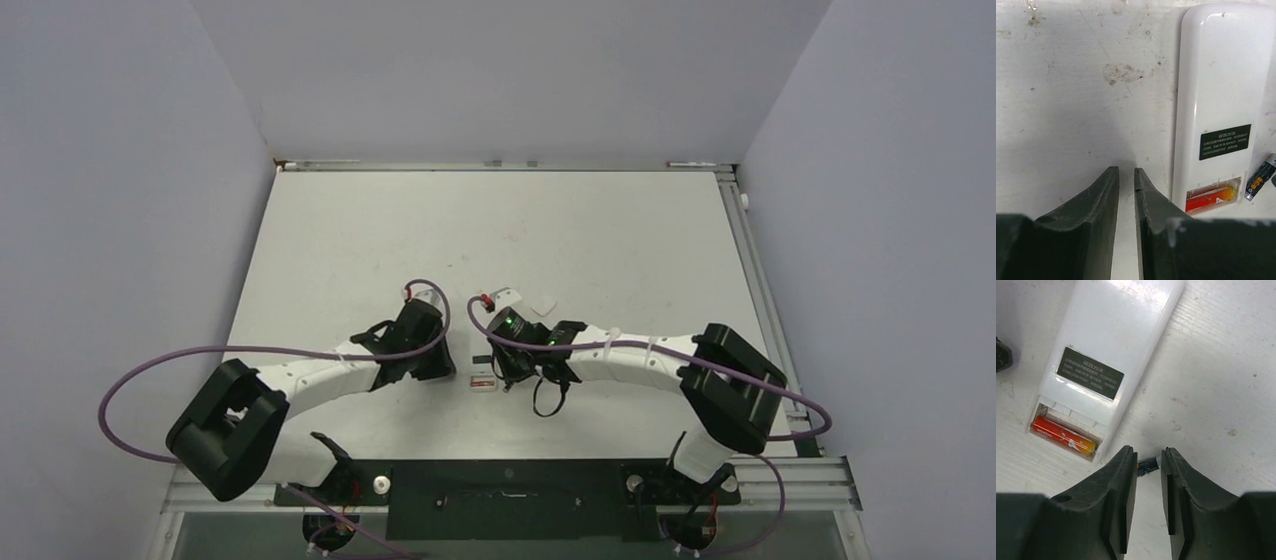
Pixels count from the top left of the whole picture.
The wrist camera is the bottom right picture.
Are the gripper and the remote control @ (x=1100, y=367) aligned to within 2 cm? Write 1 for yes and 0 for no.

0

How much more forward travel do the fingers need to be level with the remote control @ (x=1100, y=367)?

Around 3.4 cm

